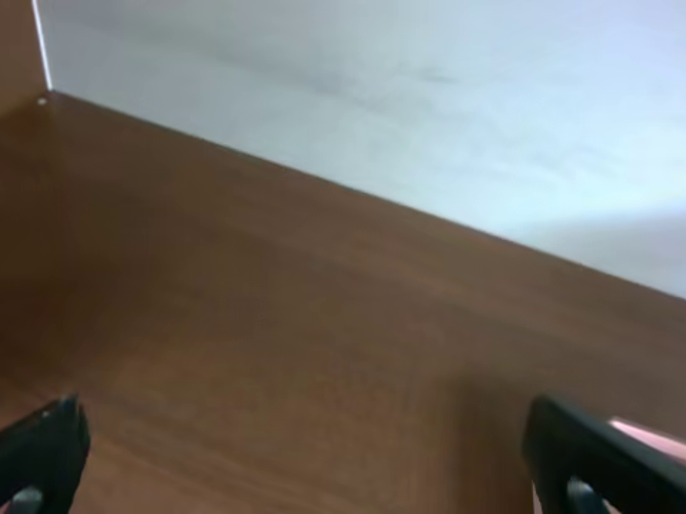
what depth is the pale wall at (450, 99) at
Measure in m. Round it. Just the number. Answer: 0.54
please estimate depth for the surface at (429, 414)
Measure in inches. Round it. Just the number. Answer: 16
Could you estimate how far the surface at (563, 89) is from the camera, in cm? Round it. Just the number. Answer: 50
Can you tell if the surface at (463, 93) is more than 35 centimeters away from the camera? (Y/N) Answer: Y
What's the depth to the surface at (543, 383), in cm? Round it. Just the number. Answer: 47
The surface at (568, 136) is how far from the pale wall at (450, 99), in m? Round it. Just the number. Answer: 0.14
